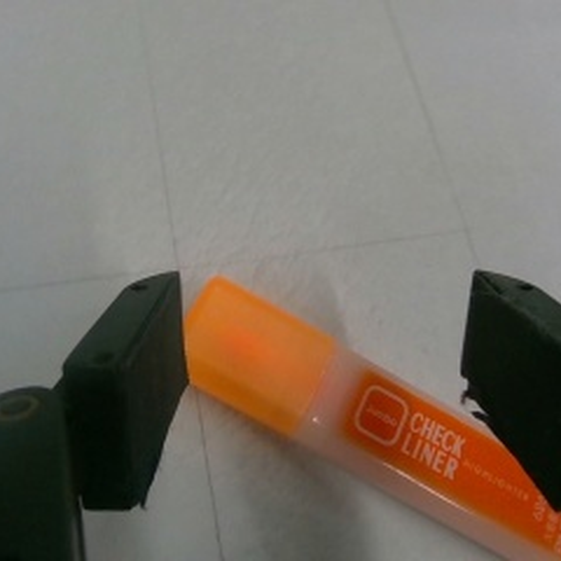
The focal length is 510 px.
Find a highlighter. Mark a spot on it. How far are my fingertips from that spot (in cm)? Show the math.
Where the fingertips would meet: at (319, 309), depth ~ 11.2 cm
Highlighter: at (267, 365), depth ~ 12.3 cm
Forward = object depth - fingertip depth = 12.3 - 11.2 = 1.1 cm
Right of the fingertips ~ -1.2 cm
Down from the fingertips ~ 1.4 cm
Distance = sqrt(forward**2 + right**2 + down**2) = sqrt(1.1**2 + (-1.2)**2 + 1.4**2) = 2.1 cm
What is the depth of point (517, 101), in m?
0.187
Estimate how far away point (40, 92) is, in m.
0.156
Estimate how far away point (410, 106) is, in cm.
17.8
